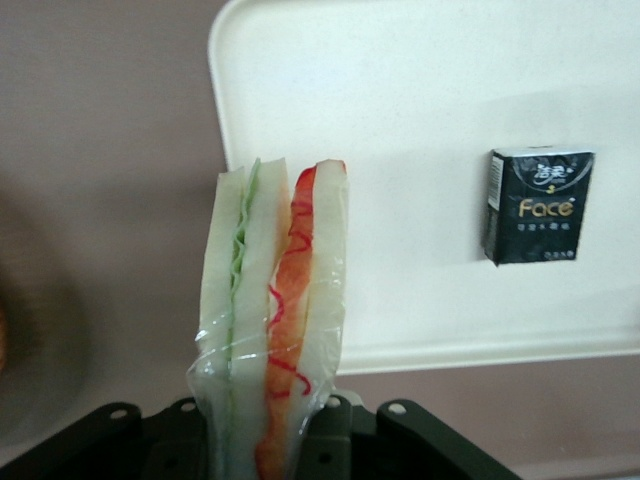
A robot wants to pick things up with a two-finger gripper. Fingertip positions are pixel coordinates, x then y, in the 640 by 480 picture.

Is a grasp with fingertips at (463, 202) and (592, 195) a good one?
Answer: Yes

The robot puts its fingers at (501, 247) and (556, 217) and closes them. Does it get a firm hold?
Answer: No

